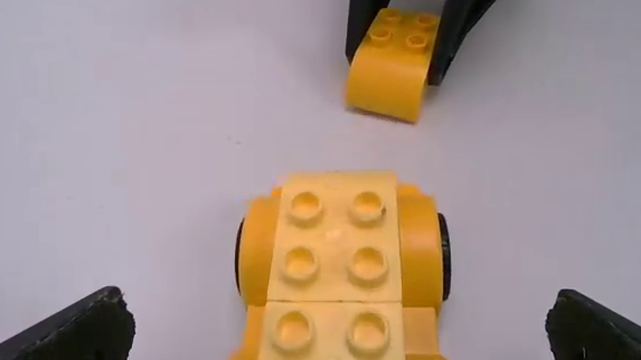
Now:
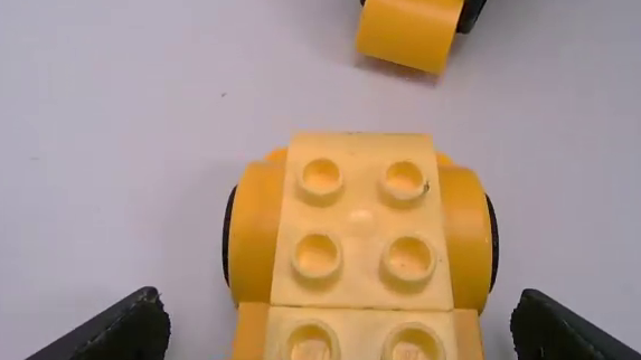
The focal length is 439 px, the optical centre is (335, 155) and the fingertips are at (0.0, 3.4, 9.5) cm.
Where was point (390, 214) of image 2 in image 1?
[357, 231]
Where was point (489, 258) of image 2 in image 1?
[439, 265]
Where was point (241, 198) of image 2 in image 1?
[248, 226]
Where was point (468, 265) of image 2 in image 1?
[420, 270]
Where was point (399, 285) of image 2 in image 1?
[359, 283]
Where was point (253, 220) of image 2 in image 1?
[257, 242]
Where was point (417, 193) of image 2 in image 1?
[377, 215]
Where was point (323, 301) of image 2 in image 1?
[305, 296]
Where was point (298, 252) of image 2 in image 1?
[287, 261]
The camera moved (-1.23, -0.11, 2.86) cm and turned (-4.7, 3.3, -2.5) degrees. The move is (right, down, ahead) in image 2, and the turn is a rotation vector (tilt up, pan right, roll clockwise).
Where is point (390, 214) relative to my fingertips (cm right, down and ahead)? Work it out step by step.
Match in image 1: (357, 231)
Lens distortion: small
With the camera's turn undone = (357, 231) rotated by (4.7, -3.3, 2.5) degrees = (329, 195)
Parallax in x = 329 - 390 = -61 px
Pixels from centre = 329 - 335 = -6 px
Depth = (focal length * move right - pixels from centre * move ahead) / parallax = (439 * (-1.23) - (-6) * 2.86) / (-61) = (-539.97 - (-17.16)) / (-61) = -522.81 / (-61) = 8.6 cm
Right of the camera = (x - centre x) * depth / focal length = (390 - 335) * 8.6 / 439 = 1.1 cm
Down from the camera = (y - centre y) * depth / focal length = (214 - 155) * 8.6 / 439 = 1.2 cm
Offset = (right, down, depth) - fingertips = (1.1, 1.2, 8.6) - (0.0, 3.4, 9.5) = (1.1, -2.2, -0.9) cm
Between the fingers? no
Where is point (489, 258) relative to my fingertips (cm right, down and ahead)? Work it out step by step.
Match in image 1: (439, 265)
Lens distortion: small
With the camera's turn undone = (439, 265) rotated by (4.7, -3.3, 2.5) degrees = (407, 230)
Parallax in x = 407 - 489 = -82 px
Pixels from centre = 407 - 335 = 72 px
Depth = (focal length * move right - pixels from centre * move ahead) / parallax = (439 * (-1.23) - 72 * 2.86) / (-82) = (-539.97 - 205.92) / (-82) = -745.89 / (-82) = 9.1 cm
Right of the camera = (x - centre x) * depth / focal length = (489 - 335) * 9.1 / 439 = 3.2 cm
Down from the camera = (y - centre y) * depth / focal length = (258 - 155) * 9.1 / 439 = 2.1 cm
Offset = (right, down, depth) - fingertips = (3.2, 2.1, 9.1) - (0.0, 3.4, 9.5) = (3.2, -1.3, -0.4) cm
Between the fingers? maybe
